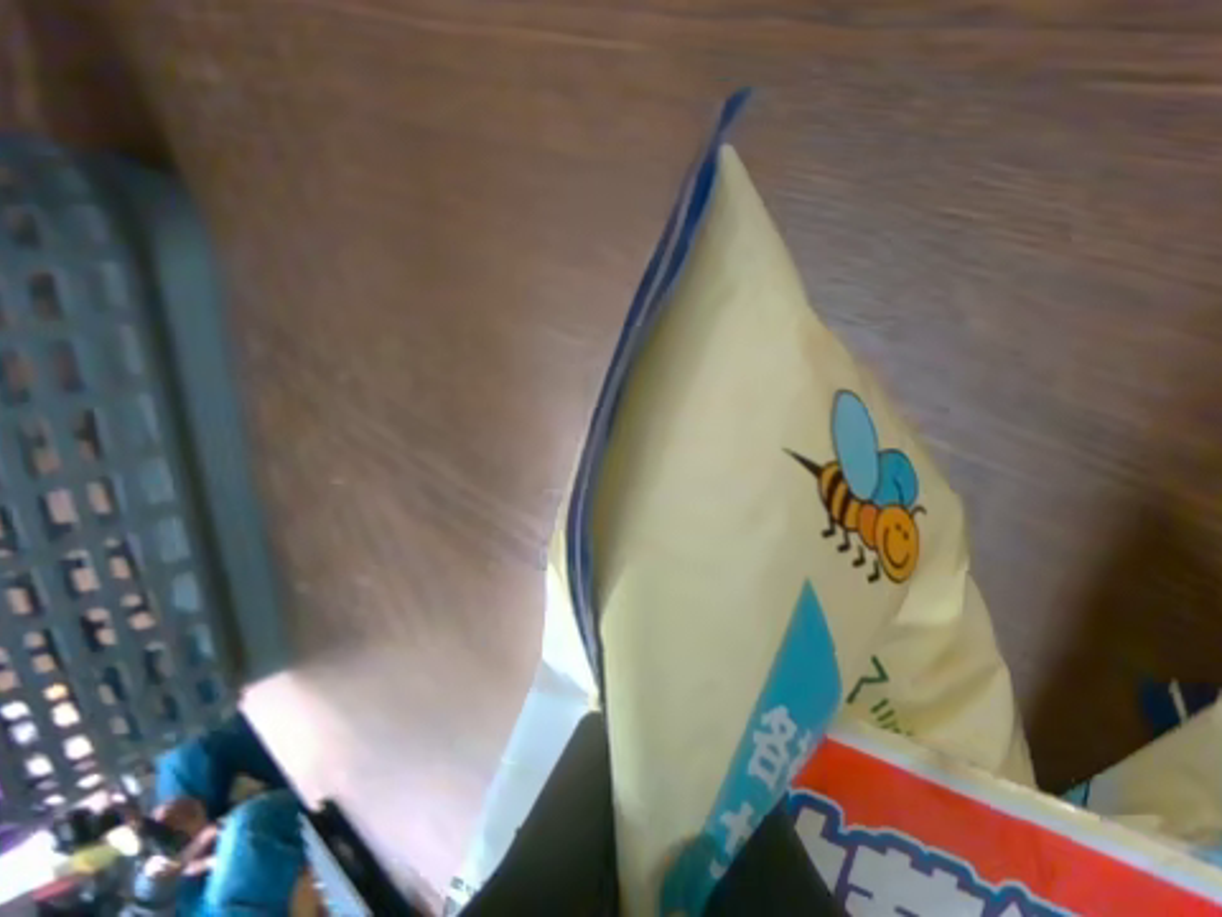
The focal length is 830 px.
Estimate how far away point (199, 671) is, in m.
0.494
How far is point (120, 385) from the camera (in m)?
0.416
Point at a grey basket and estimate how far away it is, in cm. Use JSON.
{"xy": [67, 622], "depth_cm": 42.7}
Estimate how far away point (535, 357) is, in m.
0.238
